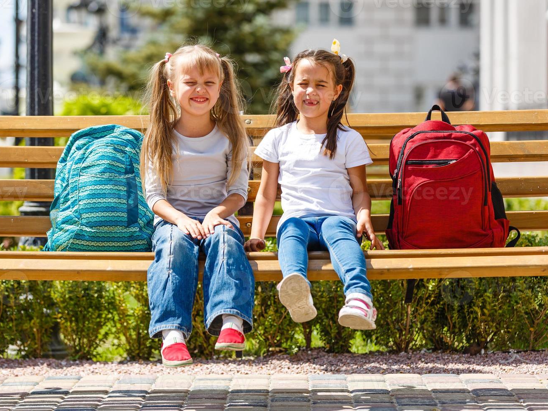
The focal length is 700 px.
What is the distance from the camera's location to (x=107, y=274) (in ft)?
9.43

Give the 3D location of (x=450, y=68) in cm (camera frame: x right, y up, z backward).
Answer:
(883, 683, -3507)

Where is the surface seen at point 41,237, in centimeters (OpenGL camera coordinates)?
(-135, -18, -403)

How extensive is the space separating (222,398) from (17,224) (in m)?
1.47

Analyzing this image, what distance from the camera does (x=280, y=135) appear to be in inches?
142

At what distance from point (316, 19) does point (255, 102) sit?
16.3 meters

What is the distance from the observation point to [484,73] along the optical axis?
20342 mm

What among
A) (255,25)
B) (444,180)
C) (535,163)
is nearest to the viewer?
(444,180)

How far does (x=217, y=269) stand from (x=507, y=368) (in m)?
1.81

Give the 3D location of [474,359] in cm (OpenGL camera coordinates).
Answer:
(111, -86, -389)

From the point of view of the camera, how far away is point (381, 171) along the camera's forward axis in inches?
458

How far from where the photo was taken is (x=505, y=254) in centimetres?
304

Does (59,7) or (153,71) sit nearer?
(153,71)

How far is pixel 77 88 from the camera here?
24.9m

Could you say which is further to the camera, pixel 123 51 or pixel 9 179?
pixel 123 51

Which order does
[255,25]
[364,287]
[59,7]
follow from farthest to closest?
[59,7] → [255,25] → [364,287]

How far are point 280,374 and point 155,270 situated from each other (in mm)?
1162

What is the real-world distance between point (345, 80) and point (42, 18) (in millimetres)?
2002

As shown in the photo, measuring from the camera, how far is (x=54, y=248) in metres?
3.41

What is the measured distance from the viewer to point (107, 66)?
76.9ft

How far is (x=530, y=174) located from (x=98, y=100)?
10.4 m

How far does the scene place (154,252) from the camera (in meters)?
3.12

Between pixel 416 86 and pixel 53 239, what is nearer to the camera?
pixel 53 239
